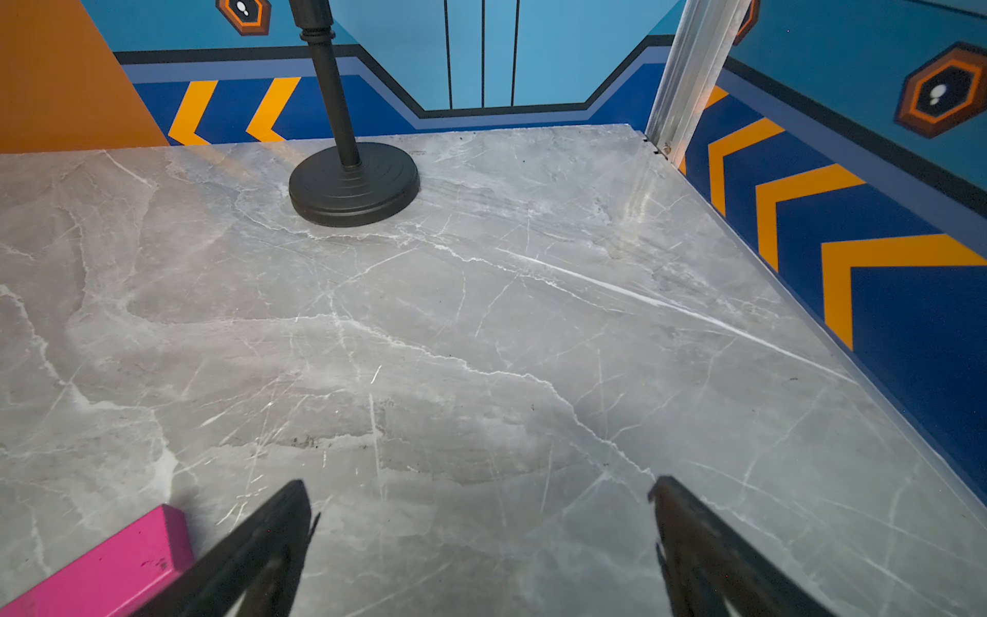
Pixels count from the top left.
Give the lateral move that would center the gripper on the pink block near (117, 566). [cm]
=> 14.5 centimetres to the left
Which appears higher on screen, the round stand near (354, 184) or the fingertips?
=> the round stand near (354, 184)
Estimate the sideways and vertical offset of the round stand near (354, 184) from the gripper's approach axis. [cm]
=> 11.4 centimetres to the left and 3.8 centimetres up
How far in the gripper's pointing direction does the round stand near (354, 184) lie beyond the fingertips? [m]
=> 0.248 metres
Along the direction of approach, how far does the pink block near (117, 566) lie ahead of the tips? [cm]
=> 1.4 centimetres
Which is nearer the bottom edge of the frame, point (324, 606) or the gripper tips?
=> point (324, 606)
